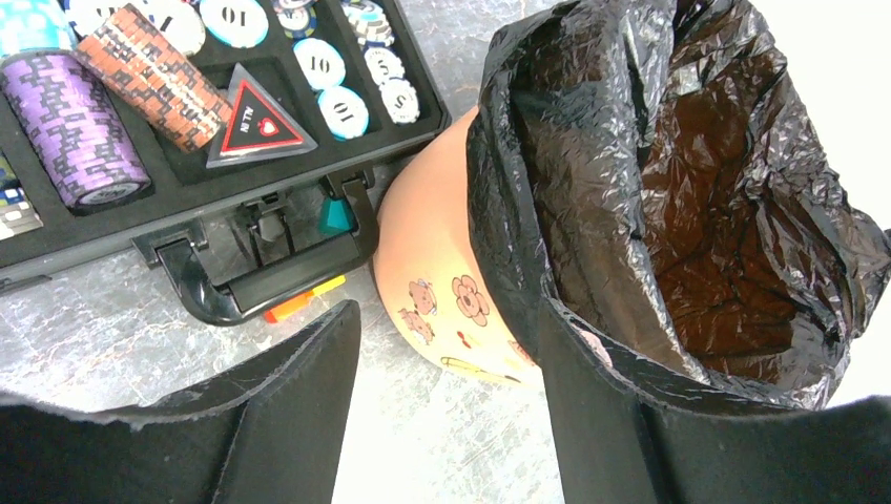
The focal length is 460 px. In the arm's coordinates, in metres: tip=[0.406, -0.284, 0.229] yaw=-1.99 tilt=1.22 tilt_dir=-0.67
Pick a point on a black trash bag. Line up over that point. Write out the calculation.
Black trash bag: pixel (750, 236)
Where the gripper would land: (285, 345)
Error right in the picture ≈ 0.239 m
Error up in the picture ≈ 0.064 m
Picture right, in the arm's axes = (cos(yaw), sin(yaw)) = (cos(-1.99), sin(-1.99)) = (-0.407, -0.913)
Picture up, in the arm's axes = (-sin(yaw), cos(yaw)) = (0.913, -0.407)
Move = error right × picture right + error up × picture up = 0.239 × (-0.407, -0.913) + 0.064 × (0.913, -0.407) = (-0.039, -0.244) m
Target = tip + move = (0.406, -0.284) + (-0.039, -0.244) = (0.367, -0.528) m
Distance to move = √((-0.039)² + (-0.244)²) = 0.247 m
Already lined up (within 0.02 m)? 0.247 ≥ 0.02, so no
